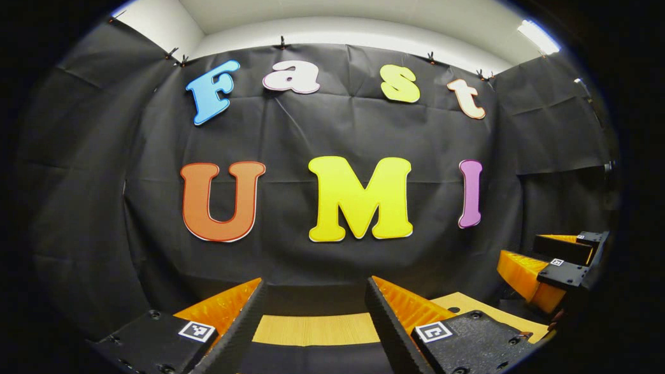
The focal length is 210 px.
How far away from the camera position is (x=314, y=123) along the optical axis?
56.3cm

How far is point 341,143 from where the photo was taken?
56.8 centimetres

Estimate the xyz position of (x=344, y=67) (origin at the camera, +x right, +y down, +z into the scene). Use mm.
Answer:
(47, -472, 598)

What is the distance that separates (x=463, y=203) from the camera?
610 millimetres

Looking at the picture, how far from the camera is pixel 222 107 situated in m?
0.531

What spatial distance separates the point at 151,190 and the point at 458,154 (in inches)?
41.27

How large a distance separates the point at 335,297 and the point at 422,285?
31.0 centimetres

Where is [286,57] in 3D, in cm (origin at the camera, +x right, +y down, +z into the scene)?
(-15.3, -52.8, 57.8)

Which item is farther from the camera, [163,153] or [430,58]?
[430,58]

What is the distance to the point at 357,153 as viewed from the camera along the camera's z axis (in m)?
0.573

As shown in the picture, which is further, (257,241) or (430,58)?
(430,58)

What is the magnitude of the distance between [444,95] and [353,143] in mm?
477

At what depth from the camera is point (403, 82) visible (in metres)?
0.623

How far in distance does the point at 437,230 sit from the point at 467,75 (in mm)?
857

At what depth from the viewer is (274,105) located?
55.2cm

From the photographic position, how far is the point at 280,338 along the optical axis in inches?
15.00

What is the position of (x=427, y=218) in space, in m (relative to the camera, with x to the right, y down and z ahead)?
(0.300, 0.107, 0.587)

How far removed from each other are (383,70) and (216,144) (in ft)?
2.082

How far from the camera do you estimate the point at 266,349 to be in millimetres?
304

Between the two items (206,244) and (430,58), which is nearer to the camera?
(206,244)

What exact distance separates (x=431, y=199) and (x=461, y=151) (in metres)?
0.253
